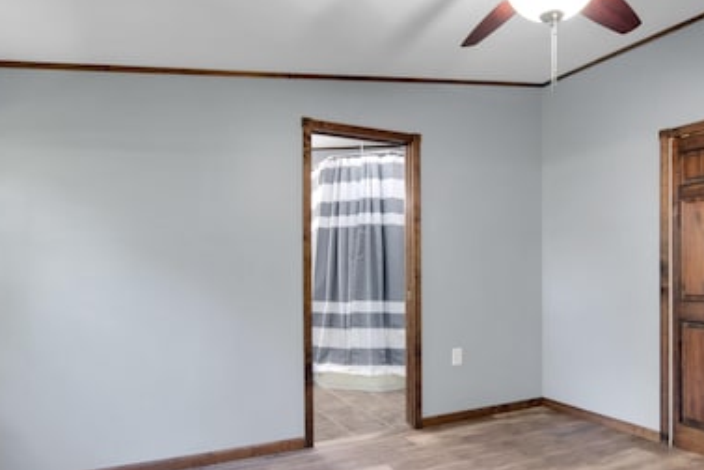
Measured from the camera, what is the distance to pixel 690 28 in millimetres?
2918

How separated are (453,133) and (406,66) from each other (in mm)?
641

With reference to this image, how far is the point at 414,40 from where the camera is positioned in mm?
2917

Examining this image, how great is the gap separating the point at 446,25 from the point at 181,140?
1.56 meters

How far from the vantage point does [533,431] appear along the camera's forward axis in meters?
3.34

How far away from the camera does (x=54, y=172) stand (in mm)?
2980

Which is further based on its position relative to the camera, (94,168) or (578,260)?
(578,260)

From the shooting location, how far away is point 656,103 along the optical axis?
10.2 feet

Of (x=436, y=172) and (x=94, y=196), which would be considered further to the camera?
(x=436, y=172)

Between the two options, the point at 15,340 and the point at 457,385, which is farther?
the point at 457,385

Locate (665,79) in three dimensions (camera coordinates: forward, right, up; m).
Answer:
(3.06, 1.79, 0.88)

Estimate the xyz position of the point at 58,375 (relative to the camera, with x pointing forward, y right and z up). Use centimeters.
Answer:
(292, -151, -74)

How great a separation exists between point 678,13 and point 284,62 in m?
2.08

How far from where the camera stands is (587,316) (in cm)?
355

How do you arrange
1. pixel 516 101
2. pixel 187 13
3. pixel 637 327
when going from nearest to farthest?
pixel 187 13
pixel 637 327
pixel 516 101

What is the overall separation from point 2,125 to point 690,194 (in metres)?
3.64

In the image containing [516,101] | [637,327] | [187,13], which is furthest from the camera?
[516,101]

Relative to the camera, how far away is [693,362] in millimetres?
2895

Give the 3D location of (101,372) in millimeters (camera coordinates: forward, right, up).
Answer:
(2984, -1321, -735)

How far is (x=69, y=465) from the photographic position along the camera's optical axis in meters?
2.89

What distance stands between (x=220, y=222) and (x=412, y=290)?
4.25 ft

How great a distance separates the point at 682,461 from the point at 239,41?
3.19m

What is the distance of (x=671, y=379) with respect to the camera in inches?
118
